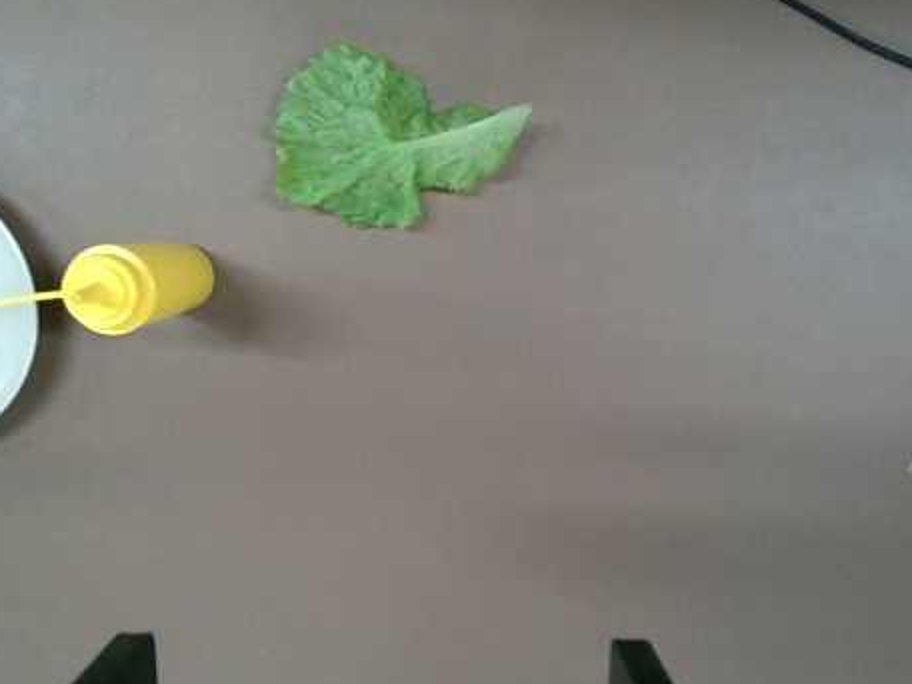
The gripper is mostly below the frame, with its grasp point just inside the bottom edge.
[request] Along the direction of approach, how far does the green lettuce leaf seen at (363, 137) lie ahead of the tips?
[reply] 0.371 m
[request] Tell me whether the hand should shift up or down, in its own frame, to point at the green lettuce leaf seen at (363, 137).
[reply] Up
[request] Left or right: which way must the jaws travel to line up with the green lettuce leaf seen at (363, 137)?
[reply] Left
